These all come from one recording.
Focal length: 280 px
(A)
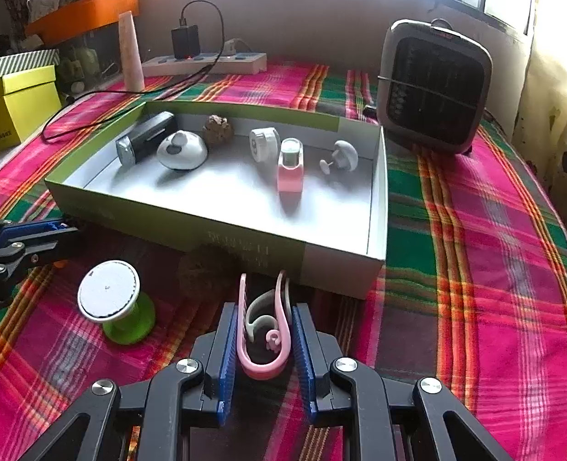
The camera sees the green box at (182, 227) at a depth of 14.3 cm.
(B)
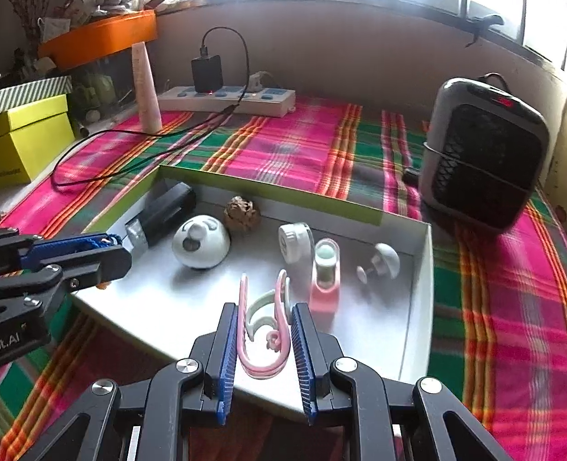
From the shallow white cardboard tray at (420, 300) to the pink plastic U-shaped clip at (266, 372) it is 11.3 cm.
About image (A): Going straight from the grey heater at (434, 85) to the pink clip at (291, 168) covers 17.6 cm.
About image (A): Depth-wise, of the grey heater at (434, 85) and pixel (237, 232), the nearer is pixel (237, 232).
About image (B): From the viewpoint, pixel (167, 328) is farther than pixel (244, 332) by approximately 5.6 cm.
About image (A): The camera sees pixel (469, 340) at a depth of 12.9 cm.
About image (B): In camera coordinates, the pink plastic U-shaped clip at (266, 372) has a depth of 9.6 cm.
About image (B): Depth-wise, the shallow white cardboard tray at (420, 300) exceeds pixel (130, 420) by 10.3 cm.
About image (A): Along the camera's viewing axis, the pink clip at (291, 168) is 19.6 cm out.
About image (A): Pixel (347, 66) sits 50.1 cm from the camera.
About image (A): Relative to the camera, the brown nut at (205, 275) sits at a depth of 13.2 cm.
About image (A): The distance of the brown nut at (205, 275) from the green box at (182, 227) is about 3.0 cm.
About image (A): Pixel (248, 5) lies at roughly 45.7 cm from the camera.
